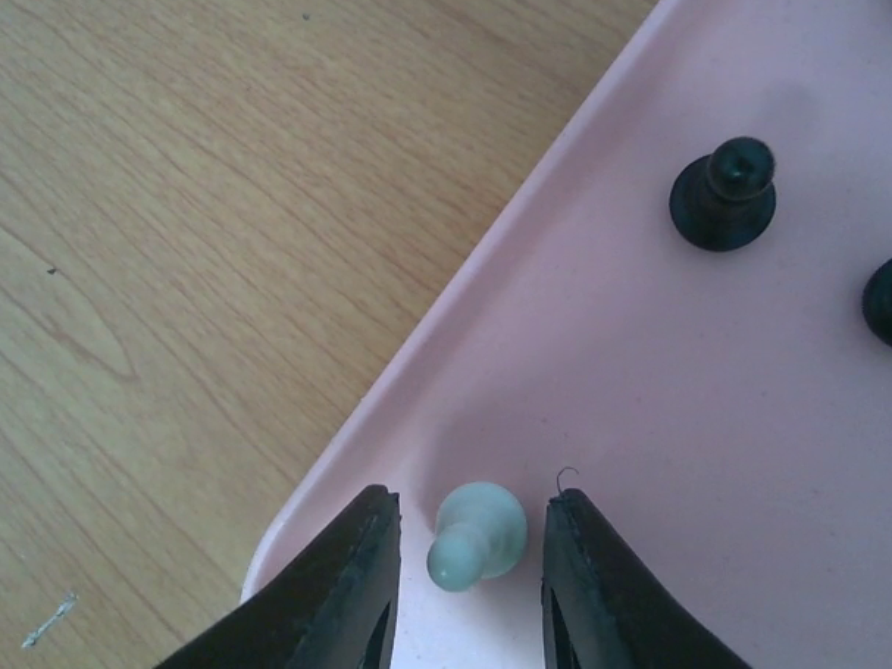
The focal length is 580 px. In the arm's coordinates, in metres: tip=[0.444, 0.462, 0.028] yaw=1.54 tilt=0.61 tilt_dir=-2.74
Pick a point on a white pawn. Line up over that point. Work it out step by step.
White pawn: at (481, 528)
Going straight down, the gripper lands at: (477, 519)
Error right in the picture: about 0.002 m
Error up in the picture: about -0.001 m
Picture right, in the arm's axes = (cos(yaw), sin(yaw)) = (cos(1.54), sin(1.54)) = (0.031, 1.000)
Picture up, in the arm's axes = (-sin(yaw), cos(yaw)) = (-1.000, 0.031)
Move = error right * picture right + error up * picture up = 0.002 * (0.031, 1.000) + (-0.001) * (-1.000, 0.031) = (0.001, 0.002) m
Target = tip + move = (0.444, 0.462) + (0.001, 0.002) = (0.445, 0.464) m
Distance to move = sqrt(0.001^2 + 0.002^2) = 0.002 m
Lined up before moving (within 0.02 m)? 0.002 < 0.02, so yes
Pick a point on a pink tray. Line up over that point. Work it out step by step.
Pink tray: at (753, 440)
Going straight down, the gripper lands at: (477, 519)
Error right in the picture: about 0.043 m
Error up in the picture: about 0.013 m
Picture right, in the arm's axes = (cos(yaw), sin(yaw)) = (cos(1.54), sin(1.54)) = (0.031, 1.000)
Picture up, in the arm's axes = (-sin(yaw), cos(yaw)) = (-1.000, 0.031)
Move = error right * picture right + error up * picture up = 0.043 * (0.031, 1.000) + 0.013 * (-1.000, 0.031) = (-0.012, 0.043) m
Target = tip + move = (0.444, 0.462) + (-0.012, 0.043) = (0.432, 0.505) m
Distance to move = sqrt((-0.012)^2 + 0.043^2) = 0.045 m
Lined up before moving (within 0.02 m)? 0.045 >= 0.02, so no
